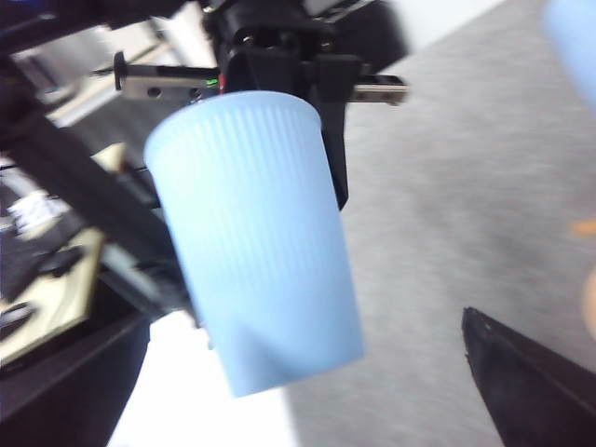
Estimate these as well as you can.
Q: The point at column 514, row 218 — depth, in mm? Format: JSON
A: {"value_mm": 500}
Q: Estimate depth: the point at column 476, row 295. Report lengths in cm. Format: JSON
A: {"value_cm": 45.2}
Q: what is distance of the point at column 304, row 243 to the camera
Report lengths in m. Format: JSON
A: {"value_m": 0.147}
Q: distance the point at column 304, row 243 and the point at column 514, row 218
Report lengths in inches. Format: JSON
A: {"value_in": 17.0}
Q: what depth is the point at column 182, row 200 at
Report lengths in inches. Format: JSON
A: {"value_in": 5.8}
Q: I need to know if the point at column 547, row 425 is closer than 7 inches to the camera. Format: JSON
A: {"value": true}
